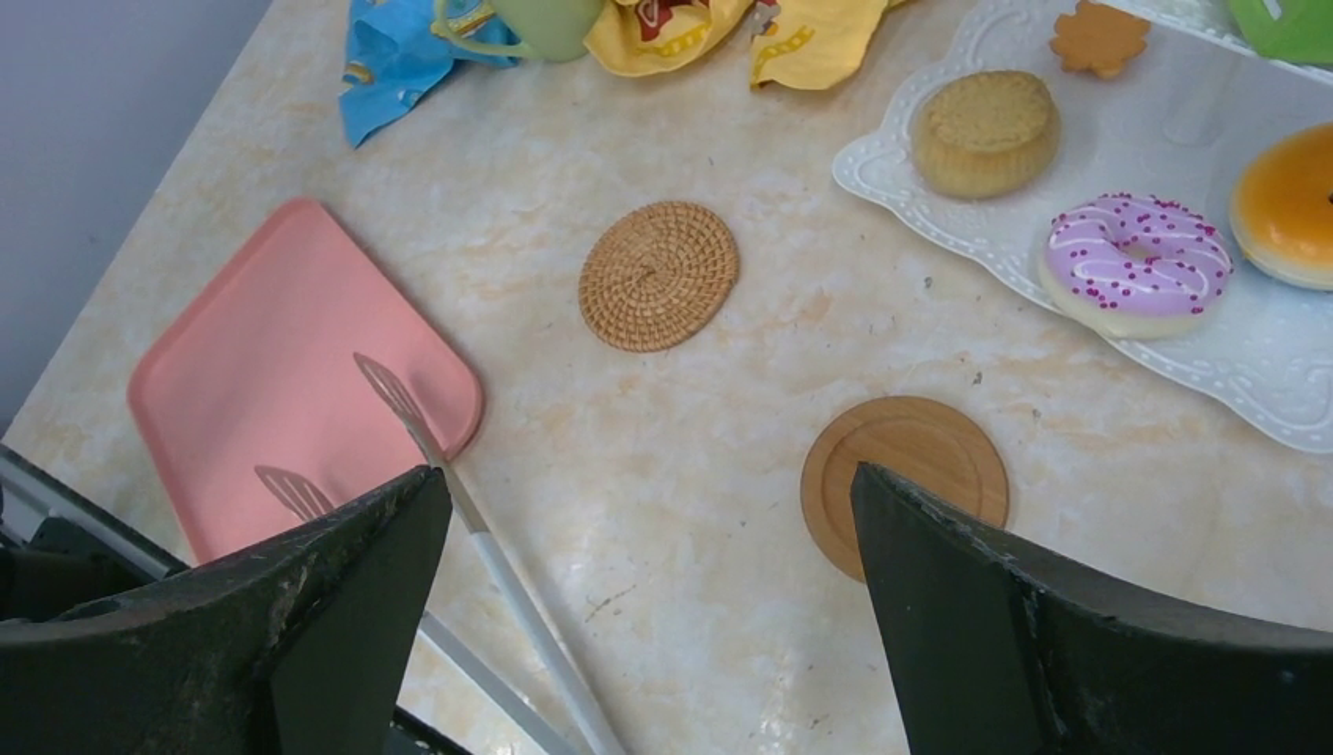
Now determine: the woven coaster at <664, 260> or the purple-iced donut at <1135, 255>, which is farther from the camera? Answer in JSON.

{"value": "woven coaster"}

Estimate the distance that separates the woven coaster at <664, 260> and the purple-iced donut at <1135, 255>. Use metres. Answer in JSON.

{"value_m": 0.234}

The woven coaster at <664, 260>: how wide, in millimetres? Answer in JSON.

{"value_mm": 99}

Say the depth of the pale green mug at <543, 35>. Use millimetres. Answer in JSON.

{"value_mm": 479}

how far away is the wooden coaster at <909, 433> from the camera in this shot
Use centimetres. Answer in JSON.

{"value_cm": 31.6}

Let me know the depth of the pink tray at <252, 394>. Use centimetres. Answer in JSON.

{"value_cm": 49.9}

